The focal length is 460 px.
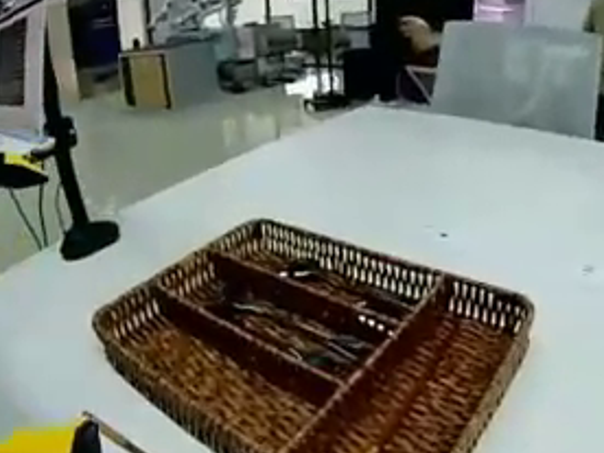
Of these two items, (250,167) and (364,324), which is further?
(250,167)

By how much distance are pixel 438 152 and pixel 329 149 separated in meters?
0.24

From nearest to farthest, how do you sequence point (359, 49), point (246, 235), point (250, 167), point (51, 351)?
point (51, 351), point (246, 235), point (250, 167), point (359, 49)

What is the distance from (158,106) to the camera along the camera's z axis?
5125 millimetres

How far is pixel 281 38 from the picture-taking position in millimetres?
5482

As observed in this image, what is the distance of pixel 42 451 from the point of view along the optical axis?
8.1cm

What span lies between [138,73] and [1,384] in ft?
17.52

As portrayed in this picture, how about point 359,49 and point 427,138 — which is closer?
point 427,138

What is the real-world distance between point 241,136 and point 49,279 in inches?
134.05

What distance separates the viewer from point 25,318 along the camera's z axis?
50.8cm

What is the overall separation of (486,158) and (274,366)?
70.6 cm

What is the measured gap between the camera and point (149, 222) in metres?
0.73

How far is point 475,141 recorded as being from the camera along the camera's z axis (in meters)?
1.01

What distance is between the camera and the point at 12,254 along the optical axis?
7.972ft

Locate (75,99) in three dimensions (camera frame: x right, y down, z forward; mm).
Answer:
(-3130, -1717, 5628)

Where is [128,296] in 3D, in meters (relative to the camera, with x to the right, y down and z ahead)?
(-0.182, 0.072, 0.454)

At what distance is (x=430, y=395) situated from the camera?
35.3cm

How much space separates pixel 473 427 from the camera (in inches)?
10.62

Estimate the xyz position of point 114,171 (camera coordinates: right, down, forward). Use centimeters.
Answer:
(-151.4, -43.8, 350.0)

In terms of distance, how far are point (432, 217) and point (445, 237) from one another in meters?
0.06

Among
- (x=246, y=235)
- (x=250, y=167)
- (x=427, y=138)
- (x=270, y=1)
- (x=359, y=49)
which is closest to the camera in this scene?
(x=246, y=235)

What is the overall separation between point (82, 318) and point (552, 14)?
17.024 ft

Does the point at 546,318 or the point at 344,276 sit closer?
the point at 546,318
